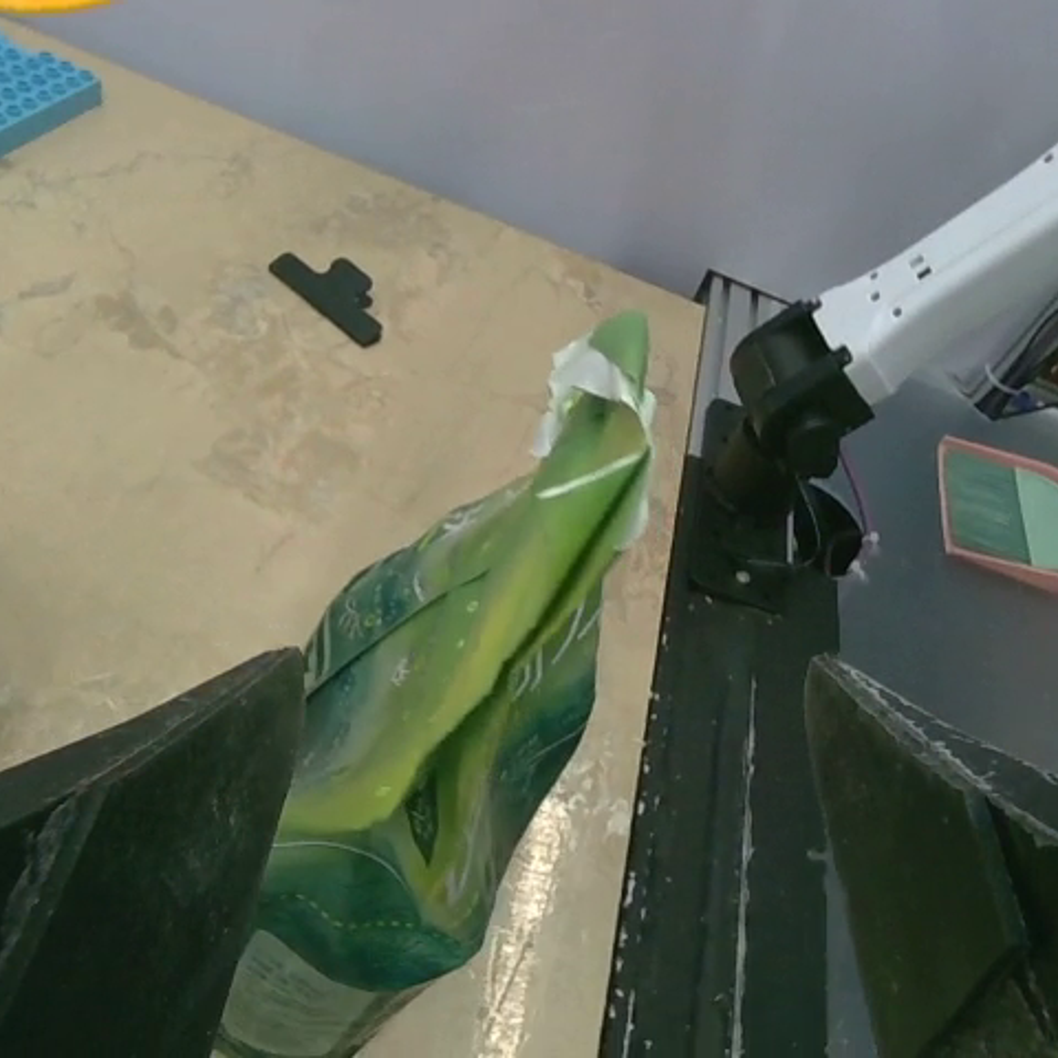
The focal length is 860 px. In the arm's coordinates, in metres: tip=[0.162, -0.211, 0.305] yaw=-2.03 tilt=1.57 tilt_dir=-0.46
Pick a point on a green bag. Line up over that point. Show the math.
Green bag: at (477, 732)
Spot straight below the gripper: (426, 928)
Gap right in the picture: about -0.006 m, ignoring height (the point only appears right of the landing spot because of the viewpoint)
Gap up in the picture: about 0.009 m
Picture right, in the arm's axes = (cos(yaw), sin(yaw)) = (cos(-2.03), sin(-2.03)) = (-0.443, -0.896)
Picture up, in the arm's axes = (-sin(yaw), cos(yaw)) = (0.896, -0.443)
Move = gap right * picture right + gap up * picture up = -0.006 * (-0.443, -0.896) + 0.009 * (0.896, -0.443) = (0.011, 0.001) m
New position = tip + move = (0.162, -0.211) + (0.011, 0.001) = (0.173, -0.210) m
Length of the move = sqrt(0.011^2 + 0.001^2) = 0.011 m
Lined up before the move (within 0.02 m)? 0.011 < 0.02, so yes
